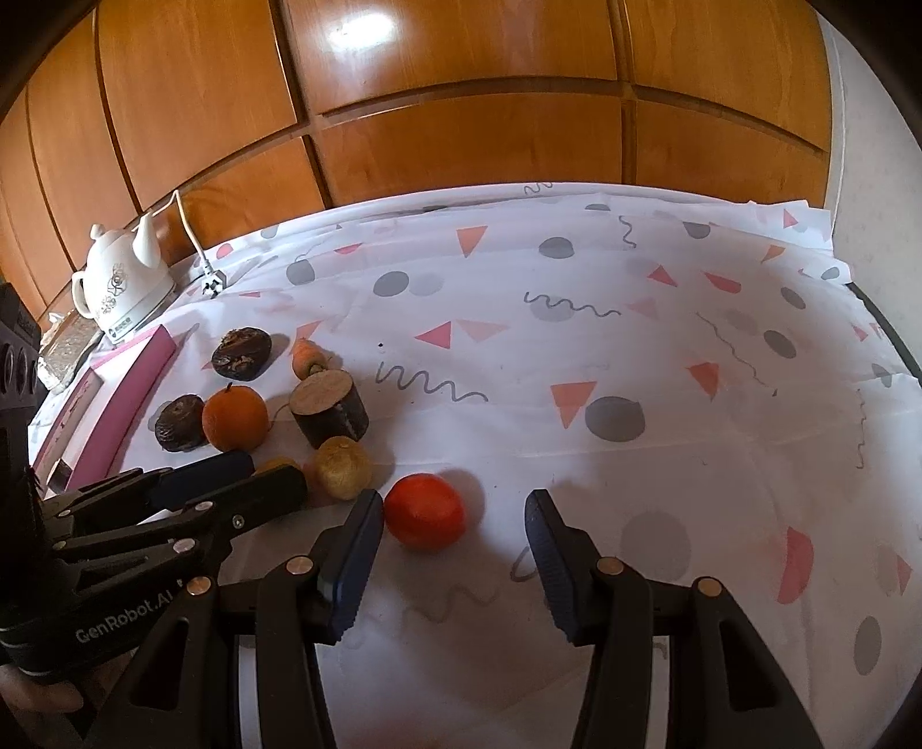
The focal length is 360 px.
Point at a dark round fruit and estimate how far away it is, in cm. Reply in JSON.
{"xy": [245, 350], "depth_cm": 21.5}
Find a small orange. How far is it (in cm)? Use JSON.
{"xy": [235, 414], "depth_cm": 15.7}
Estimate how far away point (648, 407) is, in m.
0.158
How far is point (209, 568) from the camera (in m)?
0.072
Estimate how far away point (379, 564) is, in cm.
12.6
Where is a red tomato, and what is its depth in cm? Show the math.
Position in the image: (424, 510)
Edge pixels: (395, 483), (453, 542)
Apparent size = √((453 - 395)² + (542 - 483)²) = 83 px
Actual size ≈ 3.0 cm
Depth = focal length × actual size / apparent size = 360 × 3.0 / 83 = 13.0 cm
